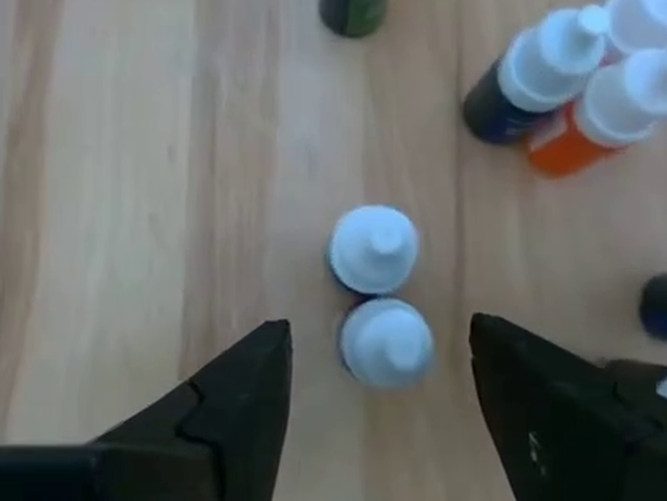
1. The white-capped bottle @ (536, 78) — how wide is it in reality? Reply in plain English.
The real width of the white-capped bottle @ (536, 78) is roughly 0.7 inches.
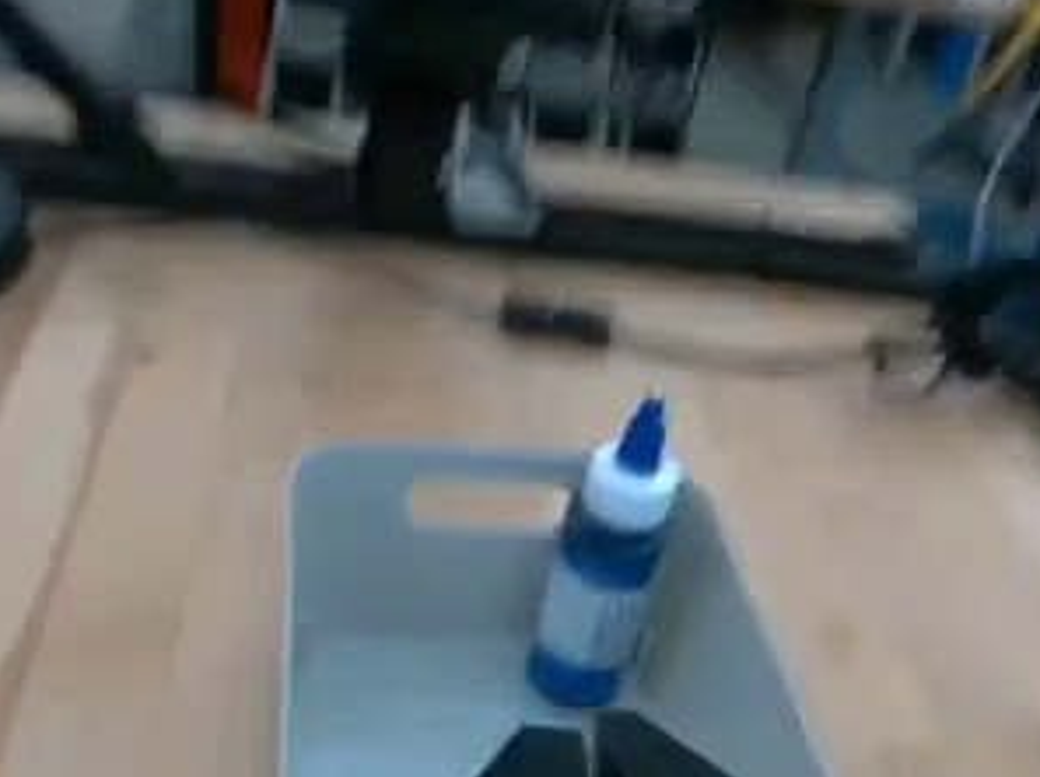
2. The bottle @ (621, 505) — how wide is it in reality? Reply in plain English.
The real width of the bottle @ (621, 505) is roughly 1.2 inches.
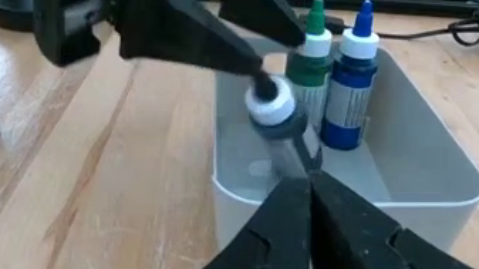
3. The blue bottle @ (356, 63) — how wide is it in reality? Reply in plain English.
The real width of the blue bottle @ (356, 63) is roughly 1.2 inches.
